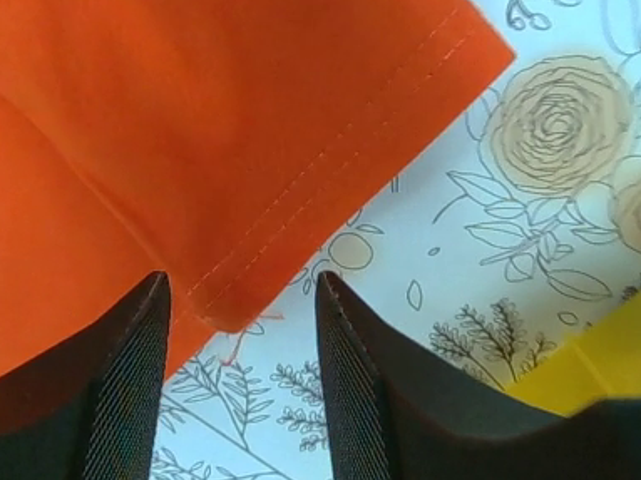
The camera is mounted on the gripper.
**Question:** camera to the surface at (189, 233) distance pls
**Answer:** 17.9 cm

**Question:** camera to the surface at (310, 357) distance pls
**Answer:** 20.6 cm

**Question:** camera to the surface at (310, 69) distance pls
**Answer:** 16.3 cm

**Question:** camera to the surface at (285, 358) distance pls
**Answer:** 20.5 cm

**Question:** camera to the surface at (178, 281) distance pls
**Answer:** 18.6 cm

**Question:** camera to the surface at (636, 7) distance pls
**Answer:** 17.0 cm

